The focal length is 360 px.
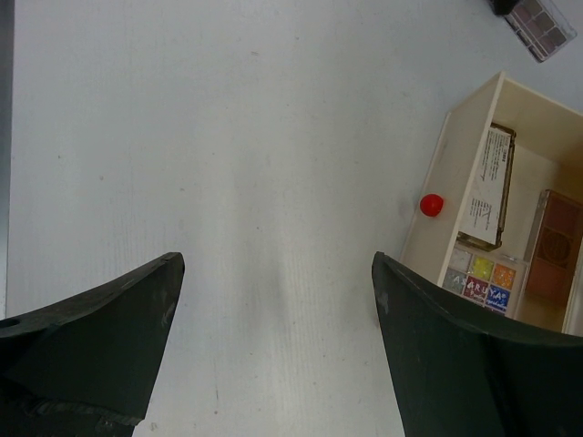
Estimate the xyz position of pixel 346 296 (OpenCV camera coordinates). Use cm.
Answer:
(4.8, 6.4, 31.4)

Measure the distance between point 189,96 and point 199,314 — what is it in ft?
0.62

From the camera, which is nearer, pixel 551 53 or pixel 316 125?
pixel 316 125

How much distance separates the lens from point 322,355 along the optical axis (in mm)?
304

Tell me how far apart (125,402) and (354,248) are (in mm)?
245

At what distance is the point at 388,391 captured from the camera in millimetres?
309

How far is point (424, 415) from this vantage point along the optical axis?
0.10 metres

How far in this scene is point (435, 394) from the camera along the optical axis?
0.284 feet

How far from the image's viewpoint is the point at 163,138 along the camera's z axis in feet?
1.01

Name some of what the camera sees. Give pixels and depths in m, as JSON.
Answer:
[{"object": "brown compact", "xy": [555, 241], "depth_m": 0.339}, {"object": "white label", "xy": [487, 187], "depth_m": 0.310}]

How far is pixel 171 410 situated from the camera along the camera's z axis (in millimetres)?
279

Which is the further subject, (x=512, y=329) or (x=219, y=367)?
(x=219, y=367)

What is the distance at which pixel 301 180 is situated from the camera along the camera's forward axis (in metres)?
0.32

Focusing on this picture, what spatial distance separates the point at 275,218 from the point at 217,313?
3.68 inches

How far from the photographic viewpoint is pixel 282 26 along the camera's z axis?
1.110 feet

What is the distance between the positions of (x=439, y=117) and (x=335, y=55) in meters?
0.12

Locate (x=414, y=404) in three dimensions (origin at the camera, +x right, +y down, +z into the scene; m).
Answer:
(0.035, 0.052, 0.101)

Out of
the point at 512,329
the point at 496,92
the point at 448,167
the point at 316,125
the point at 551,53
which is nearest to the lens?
the point at 512,329
